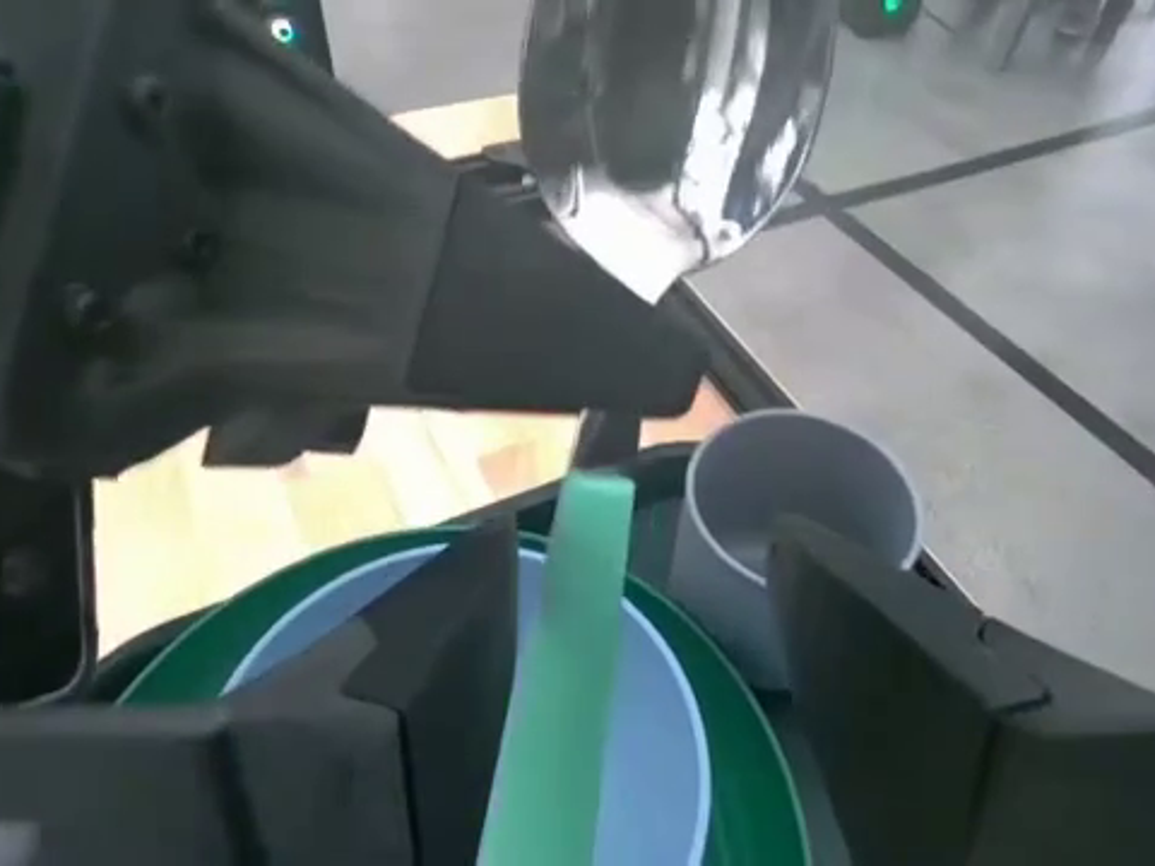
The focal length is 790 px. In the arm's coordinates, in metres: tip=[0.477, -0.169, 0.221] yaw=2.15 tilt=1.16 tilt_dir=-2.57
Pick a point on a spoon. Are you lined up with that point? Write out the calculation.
Spoon: at (672, 85)
Going straight down, the gripper lands at: (646, 640)
Gap right in the image ≈ 0.001 m
Gap up in the image ≈ 0.044 m
Image right, in the arm's axes = (cos(yaw), sin(yaw)) = (cos(2.15), sin(2.15)) = (-0.547, 0.837)
Image up, in the arm's axes = (-sin(yaw), cos(yaw)) = (-0.837, -0.547)
Move = gap right × image right + gap up × image up = 0.001 × (-0.547, 0.837) + 0.044 × (-0.837, -0.547) = (-0.037, -0.023) m
Target = tip + move = (0.477, -0.169) + (-0.037, -0.023) = (0.440, -0.192) m
Distance to move = √((-0.037)² + (-0.023)²) = 0.044 m
Lined up (within 0.02 m)? 0.044 ≥ 0.02, so no
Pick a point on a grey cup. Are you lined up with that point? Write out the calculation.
Grey cup: at (785, 465)
Going straight down, the gripper lands at: (646, 640)
Gap right in the image ≈ 0.073 m
Gap up in the image ≈ 0.154 m
Image right, in the arm's axes = (cos(yaw), sin(yaw)) = (cos(2.15), sin(2.15)) = (-0.547, 0.837)
Image up, in the arm's axes = (-sin(yaw), cos(yaw)) = (-0.837, -0.547)
Move = gap right × image right + gap up × image up = 0.073 × (-0.547, 0.837) + 0.154 × (-0.837, -0.547) = (-0.169, -0.023) m
Target = tip + move = (0.477, -0.169) + (-0.169, -0.023) = (0.308, -0.192) m
Distance to move = √((-0.169)² + (-0.023)²) = 0.171 m
Lined up (within 0.02 m)? 0.171 ≥ 0.02, so no
